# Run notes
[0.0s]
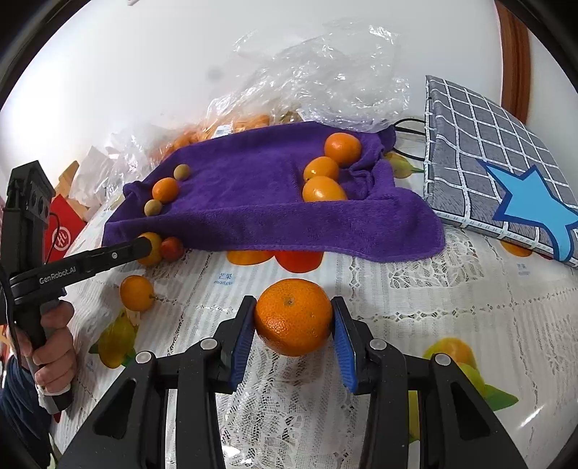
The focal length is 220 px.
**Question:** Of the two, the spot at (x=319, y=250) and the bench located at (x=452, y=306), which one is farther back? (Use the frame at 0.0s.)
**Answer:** the spot at (x=319, y=250)

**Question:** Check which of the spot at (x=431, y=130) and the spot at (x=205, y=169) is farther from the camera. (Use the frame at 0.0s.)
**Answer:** the spot at (x=205, y=169)

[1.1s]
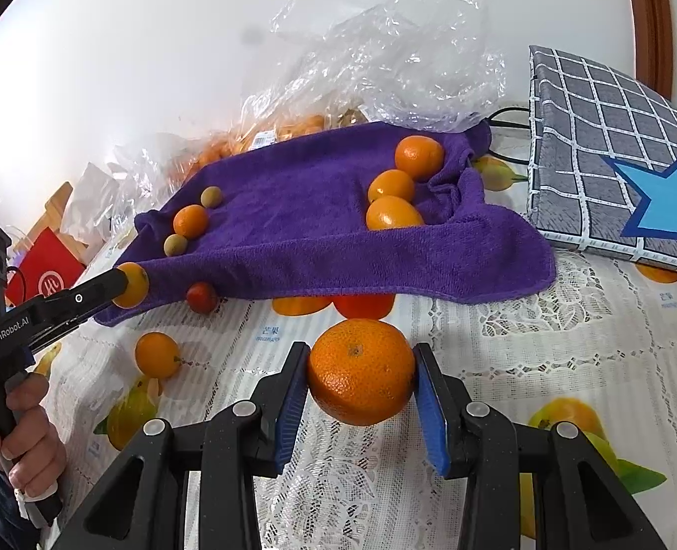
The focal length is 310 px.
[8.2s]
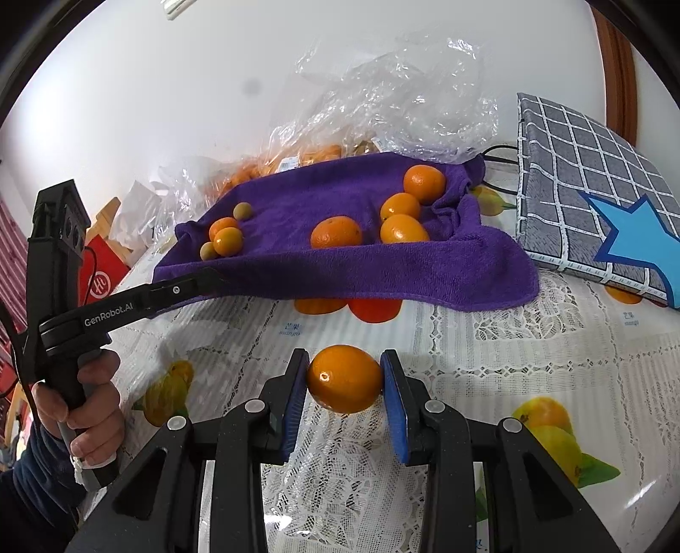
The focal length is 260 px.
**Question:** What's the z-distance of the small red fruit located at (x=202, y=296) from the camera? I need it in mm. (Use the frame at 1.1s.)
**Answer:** 207 mm

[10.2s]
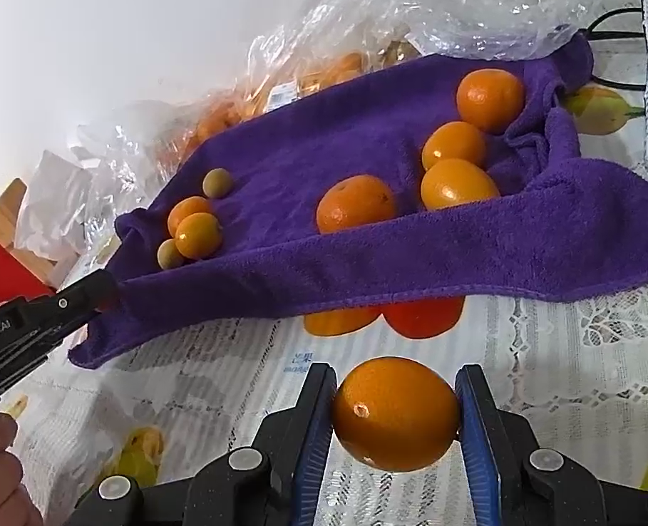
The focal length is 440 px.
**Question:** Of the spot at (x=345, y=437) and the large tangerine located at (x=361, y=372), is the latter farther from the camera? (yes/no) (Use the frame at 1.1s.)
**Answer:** no

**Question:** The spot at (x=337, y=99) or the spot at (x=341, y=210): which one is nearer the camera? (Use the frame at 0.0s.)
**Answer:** the spot at (x=341, y=210)

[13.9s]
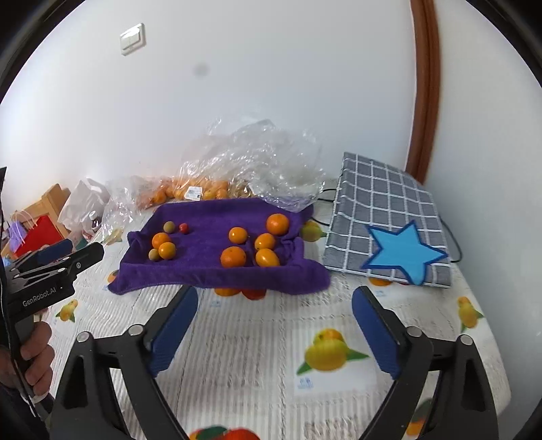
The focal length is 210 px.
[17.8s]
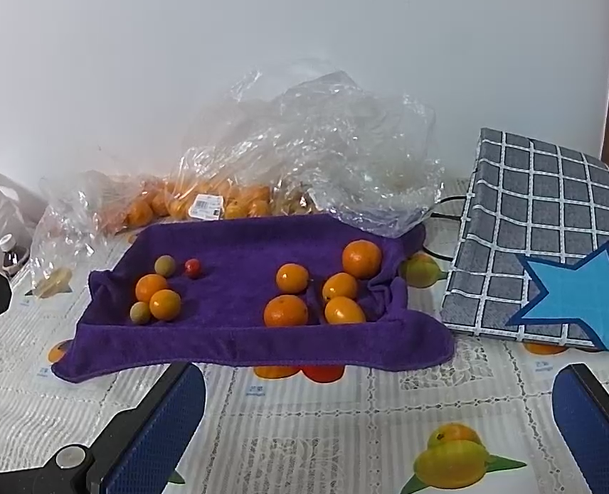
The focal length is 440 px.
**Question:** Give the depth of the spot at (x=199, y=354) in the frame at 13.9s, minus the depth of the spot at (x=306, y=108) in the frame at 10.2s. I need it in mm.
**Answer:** -149 mm

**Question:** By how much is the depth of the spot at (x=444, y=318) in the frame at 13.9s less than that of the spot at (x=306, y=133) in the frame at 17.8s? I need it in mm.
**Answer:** 394 mm

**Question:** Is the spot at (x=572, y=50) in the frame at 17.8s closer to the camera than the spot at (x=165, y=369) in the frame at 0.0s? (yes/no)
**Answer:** no

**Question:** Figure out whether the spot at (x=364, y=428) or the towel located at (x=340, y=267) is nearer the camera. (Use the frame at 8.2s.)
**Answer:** the spot at (x=364, y=428)

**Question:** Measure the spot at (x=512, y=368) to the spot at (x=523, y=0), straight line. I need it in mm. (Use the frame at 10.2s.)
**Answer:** 274 mm

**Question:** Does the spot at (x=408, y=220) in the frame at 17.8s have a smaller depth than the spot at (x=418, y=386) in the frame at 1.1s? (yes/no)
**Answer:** no

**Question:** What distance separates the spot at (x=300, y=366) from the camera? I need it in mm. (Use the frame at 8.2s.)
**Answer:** 101 mm

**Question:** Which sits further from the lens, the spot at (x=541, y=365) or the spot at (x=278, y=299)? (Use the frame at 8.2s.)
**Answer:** the spot at (x=278, y=299)

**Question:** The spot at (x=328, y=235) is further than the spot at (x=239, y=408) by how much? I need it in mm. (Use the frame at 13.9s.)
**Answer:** 201 mm

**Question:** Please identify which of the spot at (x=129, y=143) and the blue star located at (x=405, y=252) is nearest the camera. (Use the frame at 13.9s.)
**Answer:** the blue star located at (x=405, y=252)

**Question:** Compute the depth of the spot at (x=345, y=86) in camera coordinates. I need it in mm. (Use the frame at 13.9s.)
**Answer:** 426 mm

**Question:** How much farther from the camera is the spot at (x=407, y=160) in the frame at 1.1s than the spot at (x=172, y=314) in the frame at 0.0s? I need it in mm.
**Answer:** 83 mm

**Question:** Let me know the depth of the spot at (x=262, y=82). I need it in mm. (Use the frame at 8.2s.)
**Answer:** 406 mm

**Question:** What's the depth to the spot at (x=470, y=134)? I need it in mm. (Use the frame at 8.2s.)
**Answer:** 243 mm

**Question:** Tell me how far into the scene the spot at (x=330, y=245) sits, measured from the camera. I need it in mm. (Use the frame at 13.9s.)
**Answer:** 339 mm

